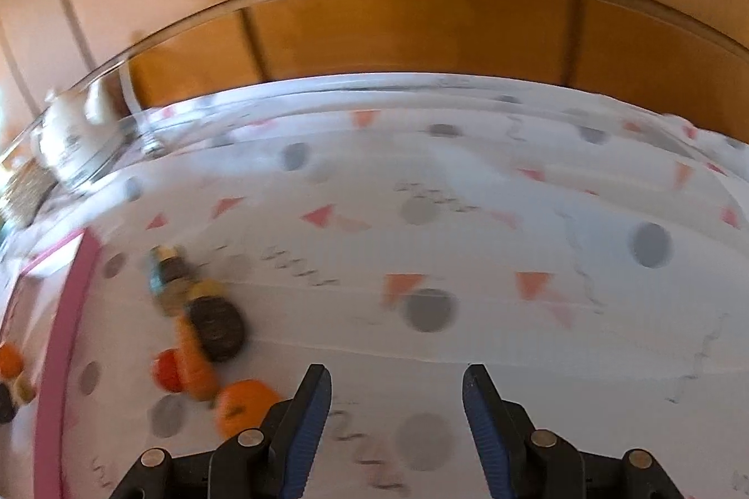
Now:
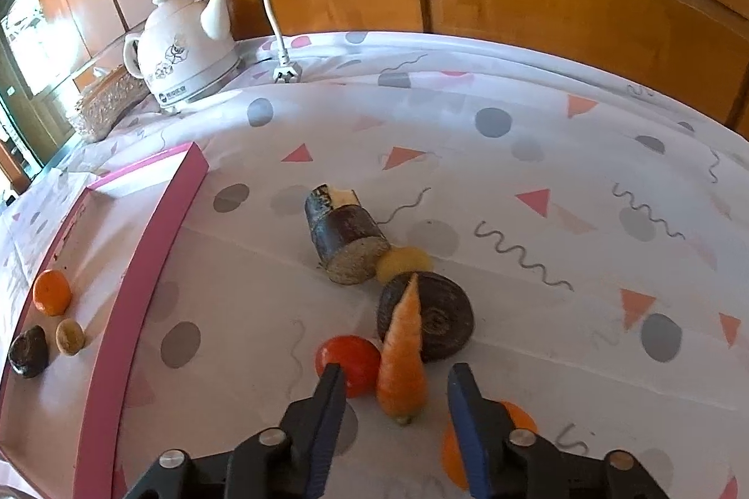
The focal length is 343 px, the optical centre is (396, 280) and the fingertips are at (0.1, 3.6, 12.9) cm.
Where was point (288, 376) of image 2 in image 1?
[147, 386]
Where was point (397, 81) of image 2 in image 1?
[225, 140]
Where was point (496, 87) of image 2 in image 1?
[296, 124]
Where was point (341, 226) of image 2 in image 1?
[161, 275]
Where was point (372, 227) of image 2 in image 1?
[183, 271]
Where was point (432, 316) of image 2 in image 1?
[209, 327]
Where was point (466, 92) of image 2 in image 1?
[274, 135]
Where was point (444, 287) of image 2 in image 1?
[214, 305]
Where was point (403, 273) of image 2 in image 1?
[191, 301]
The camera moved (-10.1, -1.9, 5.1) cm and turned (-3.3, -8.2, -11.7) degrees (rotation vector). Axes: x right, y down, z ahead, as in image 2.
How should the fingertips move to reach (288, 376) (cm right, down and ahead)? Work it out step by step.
Match in image 1: (147, 386)
Lens distortion: too large to triangulate
Depth by eye ≈ 15.7 cm
Right of the camera ≈ -5.2 cm
Down from the camera ≈ 4.7 cm
Offset = (right, down, depth) - fingertips = (-5.2, 4.7, 15.7) - (0.1, 3.6, 12.9) = (-5.3, 1.1, 2.8) cm
Would closing now pinch that exact spot? no
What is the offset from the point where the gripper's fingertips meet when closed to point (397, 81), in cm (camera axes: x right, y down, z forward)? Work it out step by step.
Match in image 1: (225, 140)
Lens distortion: too large to triangulate
Depth by eye ≈ 26.0 cm
Right of the camera ≈ 0.1 cm
Down from the camera ≈ -17.2 cm
Offset = (right, down, depth) - fingertips = (0.1, -17.2, 26.0) - (0.1, 3.6, 12.9) = (0.0, -20.8, 13.1) cm
Would closing now pinch that exact spot? no
